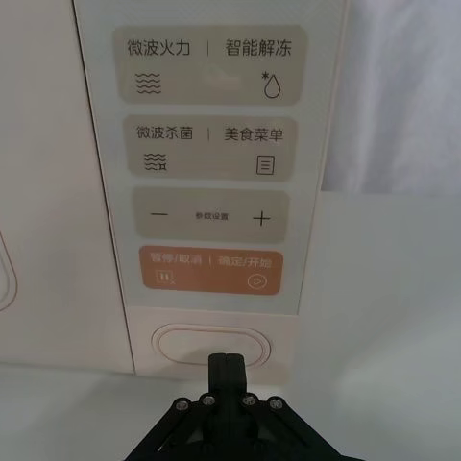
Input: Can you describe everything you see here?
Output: A pale microwave with a control panel labelled in Chinese fills much of the view, with three beige button areas and an orange one beneath them. Below the panel is a rounded oblong button, and a black gripper reaches in from the bottom edge. The surroundings are white, with some pale fabric at the upper right.
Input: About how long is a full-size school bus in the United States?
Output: About 35 to 45 feet
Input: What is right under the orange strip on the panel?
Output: A rounded oblong button
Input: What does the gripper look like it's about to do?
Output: It seems to be reaching to press the button at the bottom of the microwave, perhaps to open its door.
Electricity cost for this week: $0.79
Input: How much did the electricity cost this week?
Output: The electricity cost $0.79 this week.
Input: Compute the real length of the orange button @ x=209, y=270. [cm] Just the number.
Output: 5.9
Input: In this picture, how far from the camera is the orange button @ x=209, y=270 in cm? Just the number.
Output: 15.8
